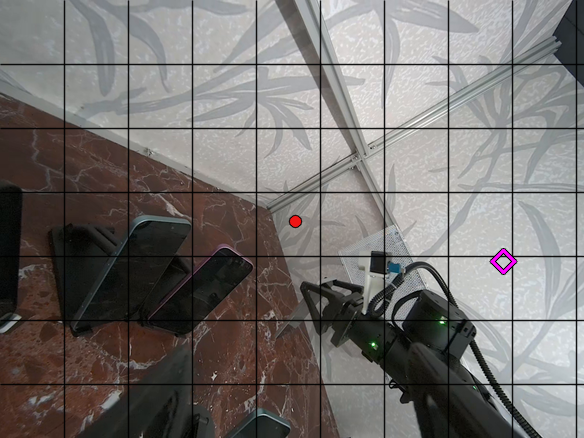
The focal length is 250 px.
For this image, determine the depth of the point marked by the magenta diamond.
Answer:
~63.2 centimeters
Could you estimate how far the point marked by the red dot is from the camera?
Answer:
~92.0 centimeters
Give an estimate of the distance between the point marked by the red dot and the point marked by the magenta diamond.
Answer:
~62.5 centimeters
